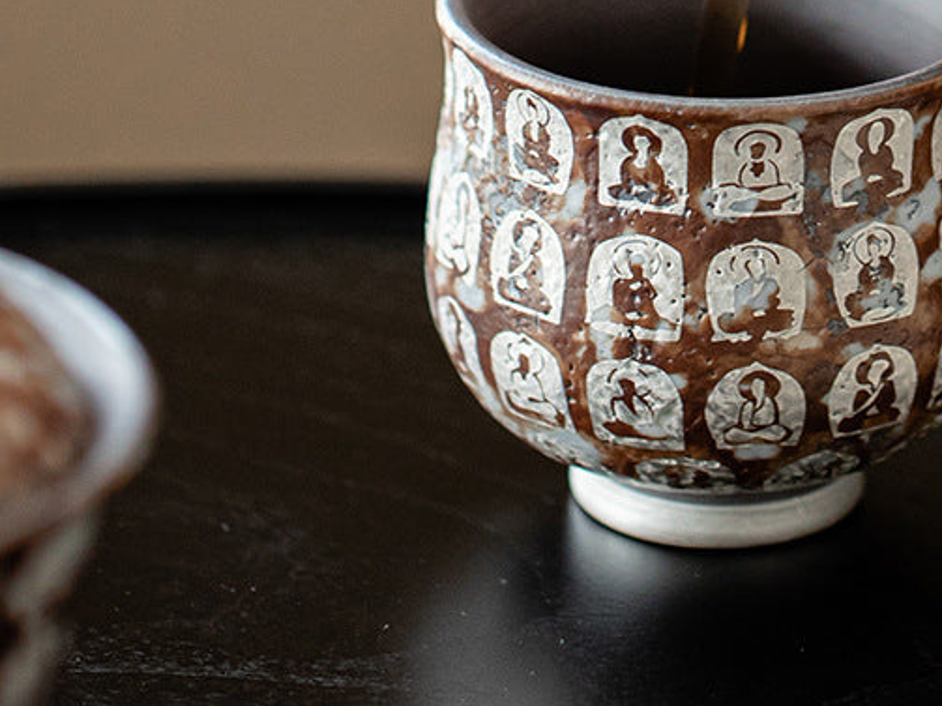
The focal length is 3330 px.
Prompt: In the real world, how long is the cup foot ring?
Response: around 3.4 cm

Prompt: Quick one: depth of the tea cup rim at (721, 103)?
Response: around 37.6 cm

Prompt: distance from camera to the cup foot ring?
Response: around 40.8 cm

